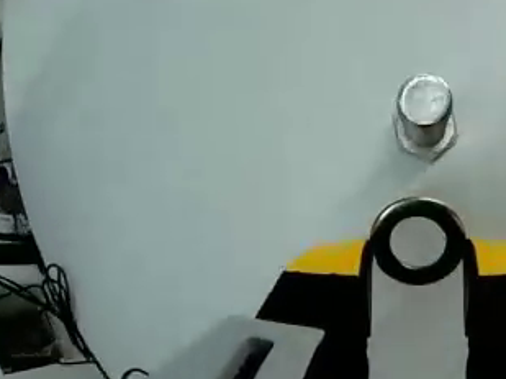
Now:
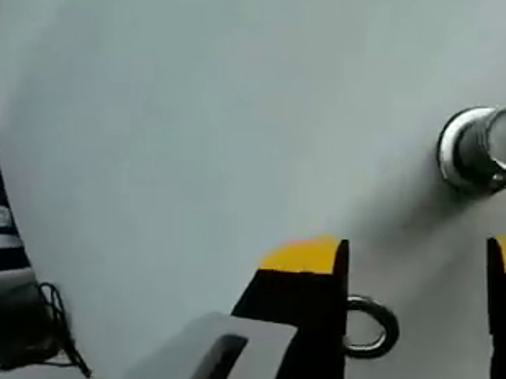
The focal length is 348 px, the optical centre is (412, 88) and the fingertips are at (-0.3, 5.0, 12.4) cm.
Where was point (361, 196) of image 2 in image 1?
[344, 196]
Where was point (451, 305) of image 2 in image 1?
[428, 301]
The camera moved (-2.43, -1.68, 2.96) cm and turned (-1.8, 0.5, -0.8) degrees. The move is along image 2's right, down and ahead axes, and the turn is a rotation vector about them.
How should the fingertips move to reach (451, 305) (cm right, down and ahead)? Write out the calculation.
Same point in image 1: (428, 301)
Lens distortion: too large to triangulate
Estimated depth ≈ 13.6 cm
Right of the camera ≈ 1.8 cm
Down from the camera ≈ 9.9 cm
From the fingertips = (right, down, depth) − fingertips = (1.8, 9.9, 13.6) − (-0.3, 5.0, 12.4) = (2.1, 4.9, 1.2) cm
Between the fingers? no
